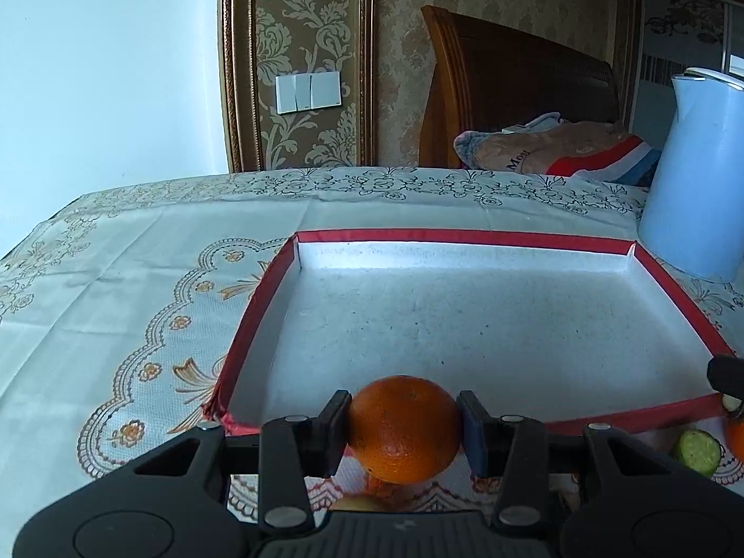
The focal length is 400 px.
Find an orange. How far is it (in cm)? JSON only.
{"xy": [403, 421], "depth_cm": 12.3}
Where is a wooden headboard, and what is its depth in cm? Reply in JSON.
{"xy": [495, 77], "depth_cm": 118.6}
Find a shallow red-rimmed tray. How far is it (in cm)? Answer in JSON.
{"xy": [569, 332], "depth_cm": 27.7}
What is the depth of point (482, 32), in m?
1.11
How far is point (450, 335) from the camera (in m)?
0.27
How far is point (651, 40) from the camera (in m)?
2.43
